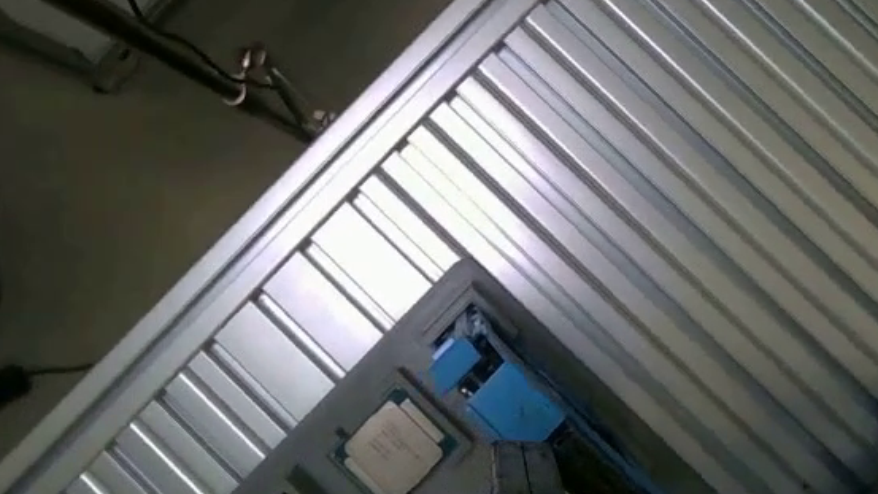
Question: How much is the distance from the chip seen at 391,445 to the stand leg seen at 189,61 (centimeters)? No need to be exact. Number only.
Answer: 29

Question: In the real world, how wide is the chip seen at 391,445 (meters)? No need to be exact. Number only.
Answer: 0.05

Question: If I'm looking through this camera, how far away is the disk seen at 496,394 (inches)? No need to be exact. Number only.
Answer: 8

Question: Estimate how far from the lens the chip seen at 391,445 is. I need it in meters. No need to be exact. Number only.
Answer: 0.33

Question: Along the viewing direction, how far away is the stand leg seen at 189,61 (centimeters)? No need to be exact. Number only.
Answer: 43

